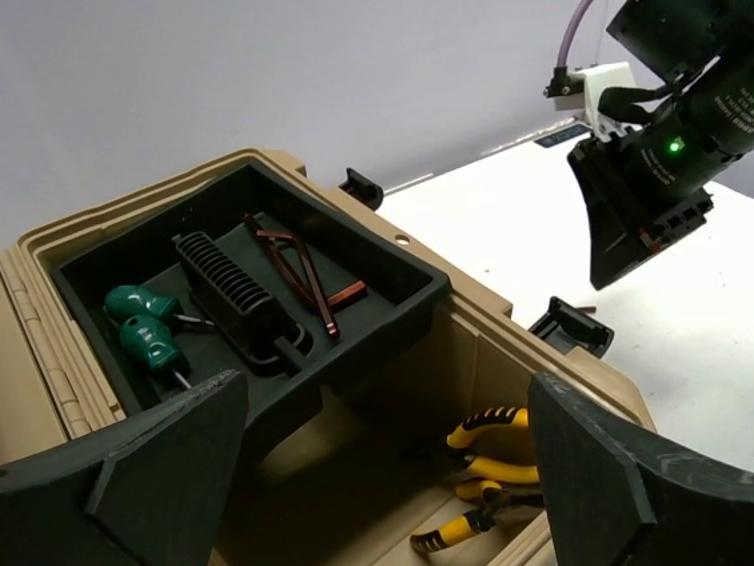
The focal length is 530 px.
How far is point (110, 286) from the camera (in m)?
0.459
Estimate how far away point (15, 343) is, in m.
0.315
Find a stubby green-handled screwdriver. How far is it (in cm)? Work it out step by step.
Pixel: (144, 337)
Edges: (148, 366), (171, 337)
Span in pixels = sqrt((171 - 148)^2 + (366 - 337)^2) = 37 px
Actual span ≈ 2.7 cm
Distance = focal length * actual span / span in pixels = 530 * 2.7 / 37 = 38.7 cm
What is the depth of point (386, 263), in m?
0.377
